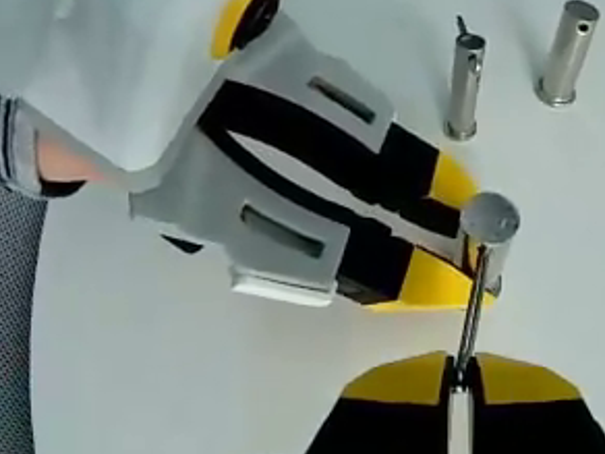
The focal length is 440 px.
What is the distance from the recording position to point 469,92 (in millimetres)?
187

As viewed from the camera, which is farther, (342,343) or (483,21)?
(483,21)

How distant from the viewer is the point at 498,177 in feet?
0.667

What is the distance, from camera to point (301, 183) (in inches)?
8.94

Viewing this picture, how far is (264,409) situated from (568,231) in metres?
0.163

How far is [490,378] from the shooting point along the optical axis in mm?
90

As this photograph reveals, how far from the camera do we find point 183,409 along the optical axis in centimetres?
18.7

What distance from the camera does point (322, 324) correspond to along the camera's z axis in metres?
0.191

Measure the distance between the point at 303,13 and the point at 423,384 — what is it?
281 millimetres

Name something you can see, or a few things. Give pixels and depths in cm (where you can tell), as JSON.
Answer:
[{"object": "held metal pin", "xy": [487, 220], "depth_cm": 12.7}, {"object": "thin cotter pin", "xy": [469, 330]}]

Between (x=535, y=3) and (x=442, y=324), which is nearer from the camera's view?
(x=442, y=324)

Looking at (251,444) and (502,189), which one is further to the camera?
(502,189)

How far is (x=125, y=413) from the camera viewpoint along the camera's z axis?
19.1 centimetres

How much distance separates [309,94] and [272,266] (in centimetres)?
5.9

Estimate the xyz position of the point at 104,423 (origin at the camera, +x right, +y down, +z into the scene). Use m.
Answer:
(-0.107, 0.100, 0.191)

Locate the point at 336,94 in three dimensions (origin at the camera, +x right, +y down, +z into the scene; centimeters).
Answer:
(1.1, -4.6, 14.7)

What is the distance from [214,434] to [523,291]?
0.153m

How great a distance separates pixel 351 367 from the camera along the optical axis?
0.180 m
